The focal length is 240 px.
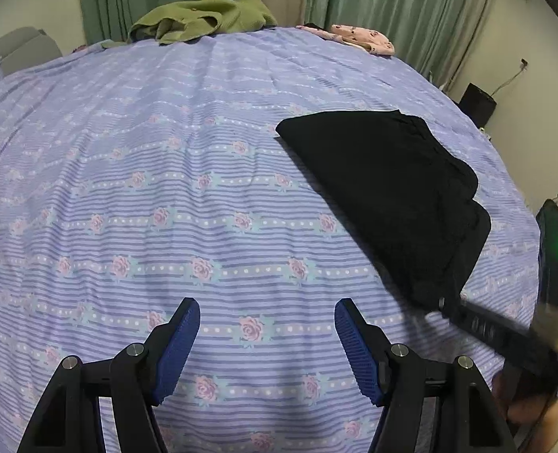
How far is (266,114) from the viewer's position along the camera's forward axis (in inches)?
12.90

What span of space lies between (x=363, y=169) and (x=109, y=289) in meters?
0.303

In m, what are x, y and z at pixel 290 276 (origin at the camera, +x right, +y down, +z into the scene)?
(0.010, 0.044, 0.208)

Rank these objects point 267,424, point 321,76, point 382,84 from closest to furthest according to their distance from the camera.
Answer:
point 267,424, point 321,76, point 382,84

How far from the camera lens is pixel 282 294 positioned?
19.8cm

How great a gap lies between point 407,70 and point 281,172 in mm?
973

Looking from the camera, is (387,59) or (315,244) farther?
(387,59)

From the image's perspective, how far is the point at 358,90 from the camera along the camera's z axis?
45.0cm

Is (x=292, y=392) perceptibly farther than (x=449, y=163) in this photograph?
No

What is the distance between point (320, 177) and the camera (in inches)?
10.29

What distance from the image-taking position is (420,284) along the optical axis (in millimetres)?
203

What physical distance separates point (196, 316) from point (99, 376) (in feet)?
0.186

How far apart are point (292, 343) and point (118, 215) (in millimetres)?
211

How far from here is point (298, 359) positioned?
0.558ft

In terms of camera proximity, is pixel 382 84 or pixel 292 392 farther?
pixel 382 84

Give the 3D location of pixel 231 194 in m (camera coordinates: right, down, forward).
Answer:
(-0.048, -0.033, 0.246)

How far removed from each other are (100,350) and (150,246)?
11.0cm

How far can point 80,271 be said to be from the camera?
0.178m

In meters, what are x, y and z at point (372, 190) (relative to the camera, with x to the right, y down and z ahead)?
(0.107, -0.042, 0.262)

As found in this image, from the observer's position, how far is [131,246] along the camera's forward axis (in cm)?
20.2

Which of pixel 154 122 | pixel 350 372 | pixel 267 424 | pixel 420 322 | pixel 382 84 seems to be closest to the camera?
pixel 267 424

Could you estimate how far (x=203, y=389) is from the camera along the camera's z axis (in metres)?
0.147

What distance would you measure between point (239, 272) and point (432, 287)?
0.617 feet
